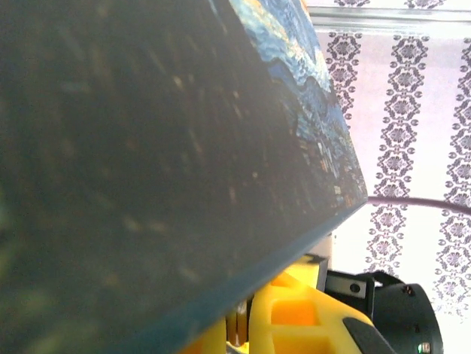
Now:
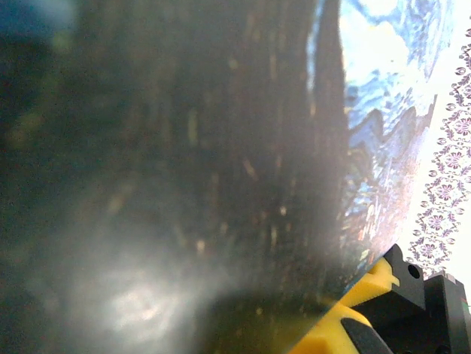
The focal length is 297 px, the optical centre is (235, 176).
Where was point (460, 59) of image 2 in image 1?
hidden
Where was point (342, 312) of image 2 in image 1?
on the gripper
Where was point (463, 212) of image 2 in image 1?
hidden
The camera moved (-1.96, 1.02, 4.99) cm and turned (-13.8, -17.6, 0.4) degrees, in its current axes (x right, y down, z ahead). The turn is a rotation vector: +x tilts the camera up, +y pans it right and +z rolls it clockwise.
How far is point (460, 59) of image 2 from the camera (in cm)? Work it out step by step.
Same point in image 1: hidden, so can't triangulate
Depth: about 49.2 cm
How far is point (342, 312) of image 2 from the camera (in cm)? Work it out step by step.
Same point in image 1: it moves with the camera, so can't triangulate
Depth: about 6.5 cm
